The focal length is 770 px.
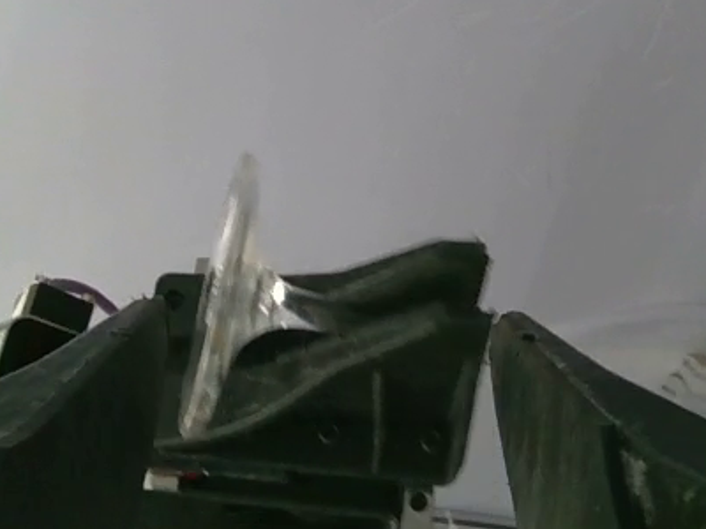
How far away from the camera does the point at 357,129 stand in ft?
2.179

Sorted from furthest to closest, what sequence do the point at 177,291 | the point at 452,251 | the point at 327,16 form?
the point at 327,16, the point at 177,291, the point at 452,251

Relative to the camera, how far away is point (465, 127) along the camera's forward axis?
2.199ft

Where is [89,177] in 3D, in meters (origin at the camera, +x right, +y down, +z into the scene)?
(-0.232, -0.077, 0.665)

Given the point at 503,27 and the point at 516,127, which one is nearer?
the point at 503,27

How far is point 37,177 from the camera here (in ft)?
2.169

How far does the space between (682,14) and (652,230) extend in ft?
0.663

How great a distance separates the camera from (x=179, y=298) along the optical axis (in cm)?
24.7

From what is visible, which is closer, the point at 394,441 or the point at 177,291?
the point at 394,441

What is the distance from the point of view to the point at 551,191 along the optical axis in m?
0.706

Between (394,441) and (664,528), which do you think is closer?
(664,528)

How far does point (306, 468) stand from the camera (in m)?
0.228

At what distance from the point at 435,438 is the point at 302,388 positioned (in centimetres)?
4.4

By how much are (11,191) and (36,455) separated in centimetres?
64.6

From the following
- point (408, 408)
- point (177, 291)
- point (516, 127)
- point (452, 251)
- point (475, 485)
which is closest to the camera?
point (452, 251)

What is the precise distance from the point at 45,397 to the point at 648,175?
692 millimetres

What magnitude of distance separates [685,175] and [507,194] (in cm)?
16.7

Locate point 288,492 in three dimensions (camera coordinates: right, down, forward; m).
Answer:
(-0.021, 0.073, 0.246)

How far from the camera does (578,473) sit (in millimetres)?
95

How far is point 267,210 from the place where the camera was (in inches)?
27.37

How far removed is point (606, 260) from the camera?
0.745 meters

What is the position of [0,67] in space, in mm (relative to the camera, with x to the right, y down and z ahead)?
(-289, -162, 613)

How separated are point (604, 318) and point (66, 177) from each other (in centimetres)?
53.6
